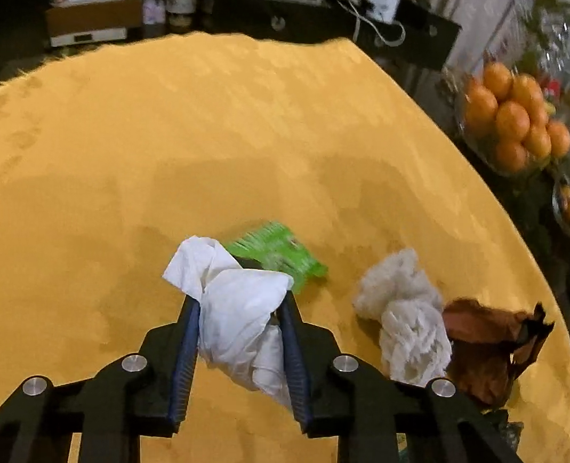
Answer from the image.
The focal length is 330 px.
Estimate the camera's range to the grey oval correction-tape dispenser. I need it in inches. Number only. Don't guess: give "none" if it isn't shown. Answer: none
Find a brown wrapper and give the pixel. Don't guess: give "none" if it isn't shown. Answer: (492, 348)
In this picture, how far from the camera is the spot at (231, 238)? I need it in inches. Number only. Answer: 8.4
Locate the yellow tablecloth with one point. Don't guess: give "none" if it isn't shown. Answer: (157, 144)
